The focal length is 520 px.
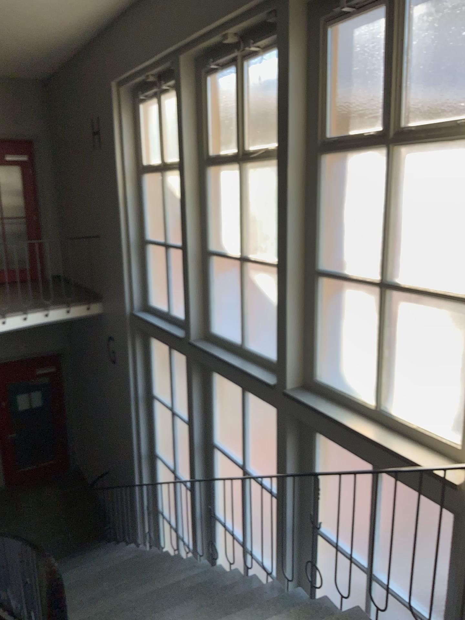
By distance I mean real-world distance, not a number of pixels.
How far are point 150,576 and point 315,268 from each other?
128 inches

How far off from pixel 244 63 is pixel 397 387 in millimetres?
2846

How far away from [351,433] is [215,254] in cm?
223

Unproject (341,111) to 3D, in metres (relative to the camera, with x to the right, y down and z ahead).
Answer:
(0.75, -1.36, 3.62)

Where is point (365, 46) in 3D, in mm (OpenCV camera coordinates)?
(821, -1627, 3250)

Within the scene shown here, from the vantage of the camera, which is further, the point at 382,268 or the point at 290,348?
the point at 290,348

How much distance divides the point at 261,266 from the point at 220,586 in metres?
2.62

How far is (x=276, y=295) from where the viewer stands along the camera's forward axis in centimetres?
395

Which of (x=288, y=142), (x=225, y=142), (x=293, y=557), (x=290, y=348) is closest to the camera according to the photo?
(x=288, y=142)

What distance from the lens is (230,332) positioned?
195 inches

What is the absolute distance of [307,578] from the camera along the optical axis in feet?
13.7

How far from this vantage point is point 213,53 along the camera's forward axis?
4.40m

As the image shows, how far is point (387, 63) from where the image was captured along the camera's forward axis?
2.94 meters

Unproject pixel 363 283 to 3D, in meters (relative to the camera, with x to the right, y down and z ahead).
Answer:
(0.84, -0.16, 3.38)

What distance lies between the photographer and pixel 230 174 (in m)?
4.69

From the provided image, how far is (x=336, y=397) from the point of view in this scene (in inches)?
146

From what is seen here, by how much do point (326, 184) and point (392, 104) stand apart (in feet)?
2.80

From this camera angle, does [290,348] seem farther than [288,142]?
Yes

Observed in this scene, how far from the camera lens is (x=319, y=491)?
4.03m

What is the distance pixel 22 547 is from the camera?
164 inches

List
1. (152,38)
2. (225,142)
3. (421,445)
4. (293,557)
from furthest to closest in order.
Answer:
(152,38), (225,142), (293,557), (421,445)

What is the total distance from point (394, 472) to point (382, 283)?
1.14 meters
